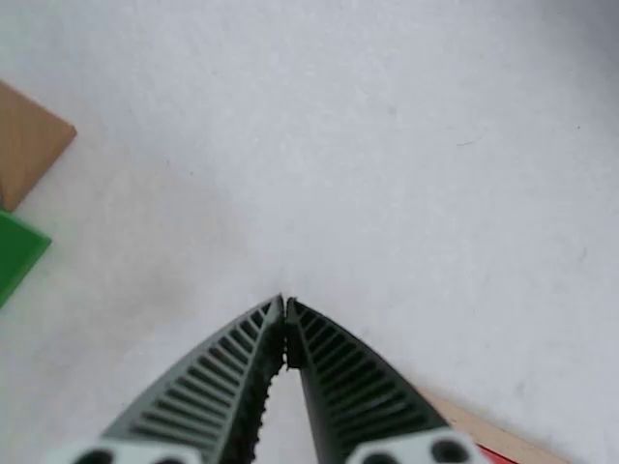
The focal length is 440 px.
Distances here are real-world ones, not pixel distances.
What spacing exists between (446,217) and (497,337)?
0.06 m

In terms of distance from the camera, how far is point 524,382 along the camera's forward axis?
19.6 cm

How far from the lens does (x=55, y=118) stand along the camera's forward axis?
147 millimetres

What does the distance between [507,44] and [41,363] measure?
24.5cm

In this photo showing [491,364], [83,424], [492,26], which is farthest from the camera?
[492,26]

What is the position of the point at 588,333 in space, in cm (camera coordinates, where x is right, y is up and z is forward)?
(13.4, -4.9, 21.1)

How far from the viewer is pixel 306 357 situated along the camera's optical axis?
3.97 inches

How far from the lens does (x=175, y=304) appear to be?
156 millimetres

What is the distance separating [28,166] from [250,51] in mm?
93

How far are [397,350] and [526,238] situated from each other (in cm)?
8.6

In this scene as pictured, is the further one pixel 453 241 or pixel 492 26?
pixel 492 26

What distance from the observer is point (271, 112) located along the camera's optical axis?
17.8cm

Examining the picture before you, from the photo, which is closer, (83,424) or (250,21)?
(83,424)

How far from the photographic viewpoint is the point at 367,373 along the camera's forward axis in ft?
0.31

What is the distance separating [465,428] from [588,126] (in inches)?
6.61

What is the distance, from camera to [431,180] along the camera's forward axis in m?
0.20

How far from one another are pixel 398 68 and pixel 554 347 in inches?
5.81

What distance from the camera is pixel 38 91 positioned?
0.15 m

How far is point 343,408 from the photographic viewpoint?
0.282ft

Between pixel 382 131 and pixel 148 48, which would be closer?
pixel 148 48

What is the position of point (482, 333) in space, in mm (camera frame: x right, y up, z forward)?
(76, -44, 193)

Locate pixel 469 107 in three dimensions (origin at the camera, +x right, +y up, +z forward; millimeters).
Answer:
(76, 59, 209)

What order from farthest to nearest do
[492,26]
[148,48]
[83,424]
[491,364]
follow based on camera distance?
[492,26] > [491,364] > [148,48] > [83,424]
